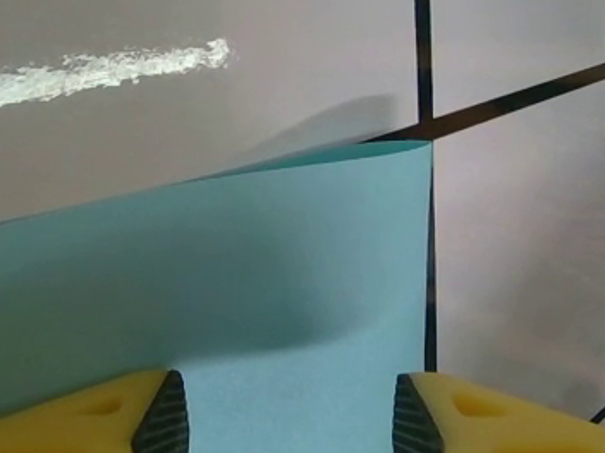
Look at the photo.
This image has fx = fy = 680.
Prompt: Where does the paper at (76, 306) sit laterally compared with the fingertips?
A: 26 mm left B: 26 mm right
Response: A

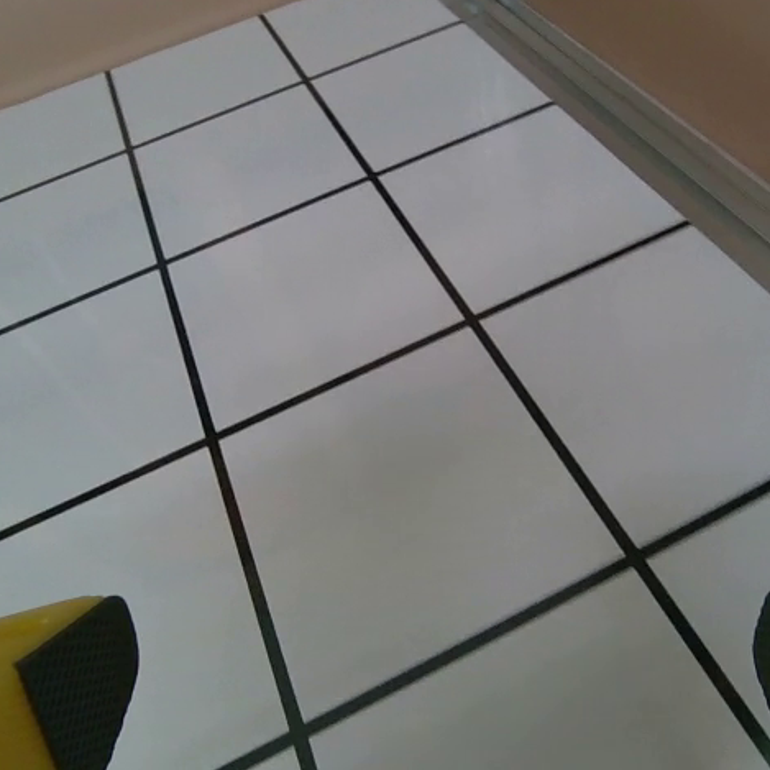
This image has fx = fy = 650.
Prompt: Where does the metal rail at (728, 202) sit laterally compared with the fingertips?
A: 113 mm left B: 113 mm right
Response: B

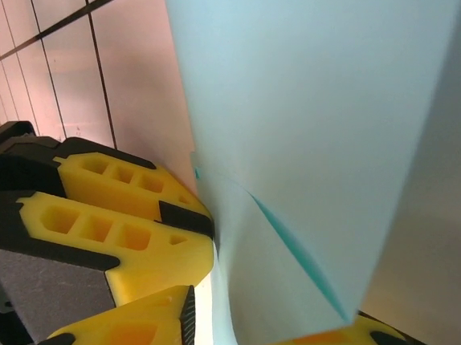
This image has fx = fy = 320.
Prompt: Where does the paper at (319, 107) sit laterally compared with the fingertips?
A: 23 mm left B: 23 mm right
Response: B

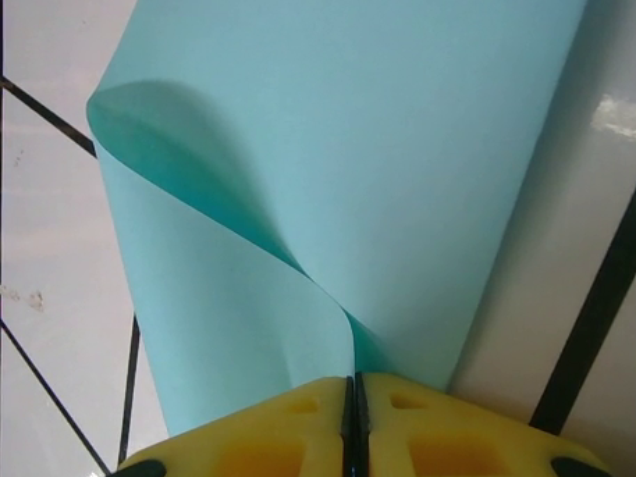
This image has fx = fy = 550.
Prompt: Where does the paper at (387, 70) sit laterally compared with the fingertips?
Response: 4 mm right

